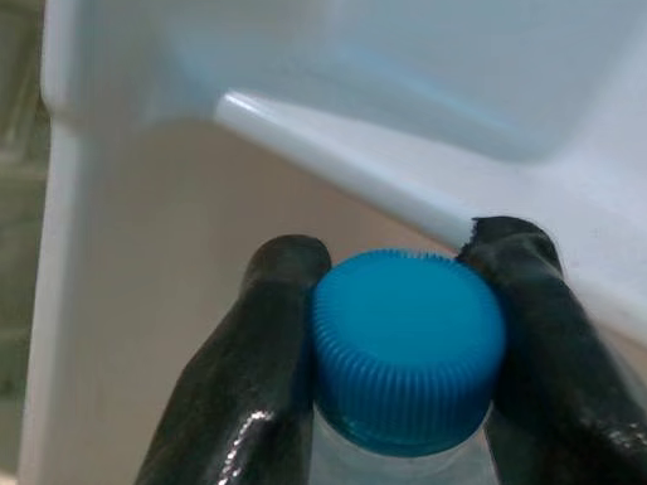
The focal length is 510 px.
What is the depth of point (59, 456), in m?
0.14
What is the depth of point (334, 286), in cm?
7.5
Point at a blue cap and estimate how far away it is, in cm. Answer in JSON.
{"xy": [405, 323], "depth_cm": 7.1}
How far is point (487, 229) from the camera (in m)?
0.09
